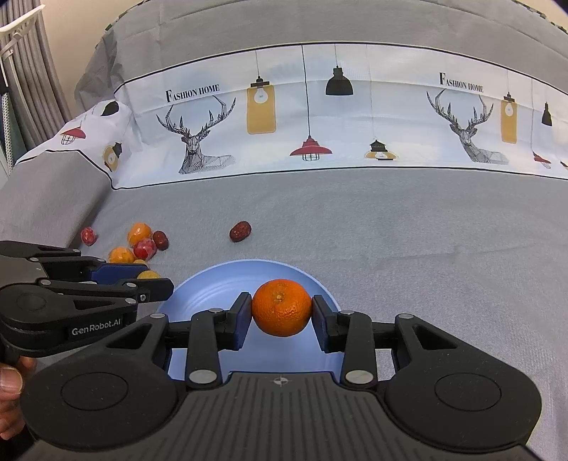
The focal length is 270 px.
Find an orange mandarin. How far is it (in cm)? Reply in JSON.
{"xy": [281, 307], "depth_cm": 12.4}
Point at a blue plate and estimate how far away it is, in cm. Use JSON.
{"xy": [213, 287], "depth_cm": 29.9}
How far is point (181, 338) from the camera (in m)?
0.086
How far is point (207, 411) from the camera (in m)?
0.045
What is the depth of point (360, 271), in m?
0.300
